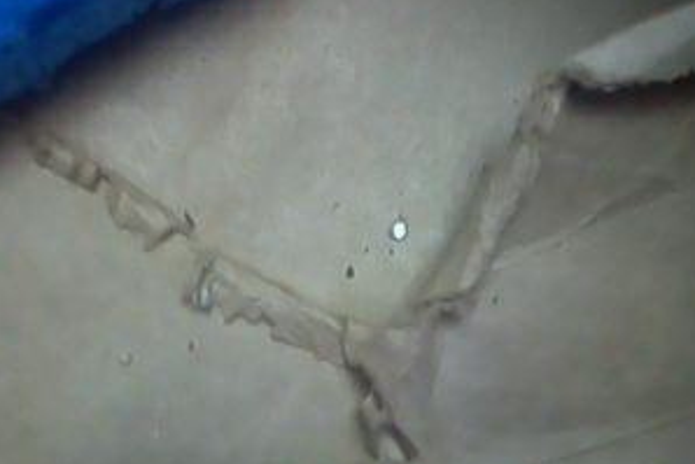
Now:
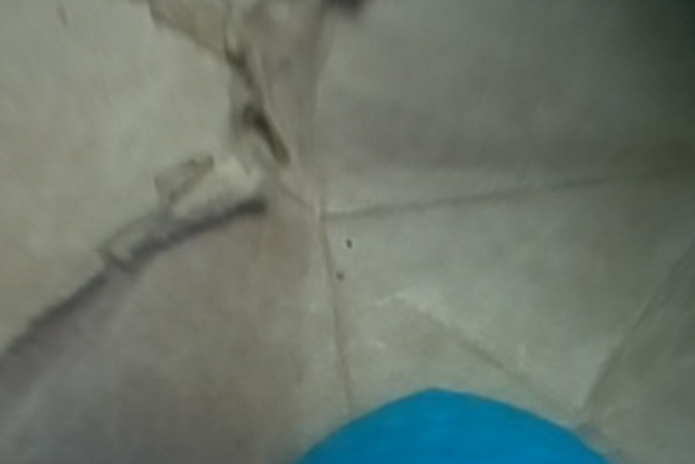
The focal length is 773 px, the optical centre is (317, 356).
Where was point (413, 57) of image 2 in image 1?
[512, 342]
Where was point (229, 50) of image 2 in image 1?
[348, 361]
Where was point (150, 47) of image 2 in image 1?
[274, 365]
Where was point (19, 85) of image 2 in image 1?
[163, 416]
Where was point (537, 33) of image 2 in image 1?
[619, 302]
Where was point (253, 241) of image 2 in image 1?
out of view
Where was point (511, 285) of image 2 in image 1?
out of view
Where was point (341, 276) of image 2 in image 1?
out of view
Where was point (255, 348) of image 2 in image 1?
out of view
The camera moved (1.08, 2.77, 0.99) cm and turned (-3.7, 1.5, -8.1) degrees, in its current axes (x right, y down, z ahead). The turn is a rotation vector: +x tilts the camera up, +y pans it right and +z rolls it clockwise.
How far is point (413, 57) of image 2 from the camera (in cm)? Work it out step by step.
Match in image 1: (512, 342)
Lens distortion: small
Without the rotation = (512, 342) rotated by (3.7, -1.5, 8.1) degrees = (495, 318)
Parallax in y = 318 − 57 = 261 px
Pixels from centre = 318 − 356 = -38 px
Depth = (focal length × move down − pixels from centre × move ahead) ÷ parallax = (773 × 2.77 − (-38) × 0.99) ÷ 261 = (2141.21 − (-37.62)) ÷ 261 = 2178.83 ÷ 261 = 8.3 cm
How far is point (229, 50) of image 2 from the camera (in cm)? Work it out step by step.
Match in image 1: (348, 361)
Lens distortion: small
Without the rotation = (348, 361) rotated by (3.7, -1.5, 8.1) degrees = (330, 314)
Parallax in y = 314 − 50 = 264 px
Pixels from centre = 314 − 356 = -42 px
Depth = (focal length × move down − pixels from centre × move ahead) ÷ parallax = (773 × 2.77 − (-42) × 0.99) ÷ 264 = (2141.21 − (-41.58)) ÷ 264 = 2182.79 ÷ 264 = 8.3 cm
